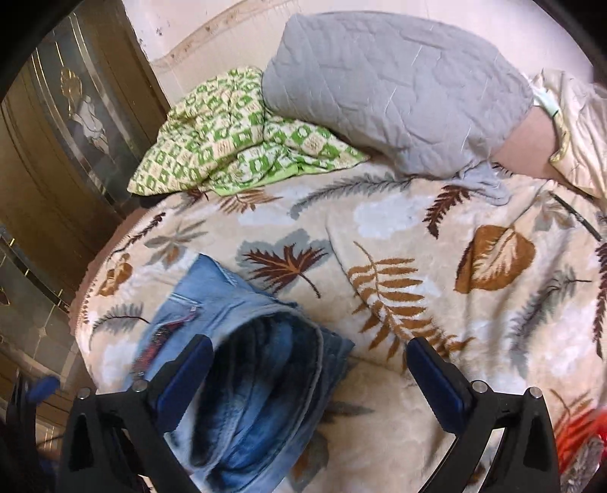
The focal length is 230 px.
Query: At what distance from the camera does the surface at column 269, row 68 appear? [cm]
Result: 44.8
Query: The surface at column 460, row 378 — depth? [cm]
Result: 6.4
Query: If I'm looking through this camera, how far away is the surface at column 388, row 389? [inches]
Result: 7.4
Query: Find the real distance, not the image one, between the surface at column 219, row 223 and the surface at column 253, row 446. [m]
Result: 0.372
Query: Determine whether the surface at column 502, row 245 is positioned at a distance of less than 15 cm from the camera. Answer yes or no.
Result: No.
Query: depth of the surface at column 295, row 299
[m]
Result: 0.275
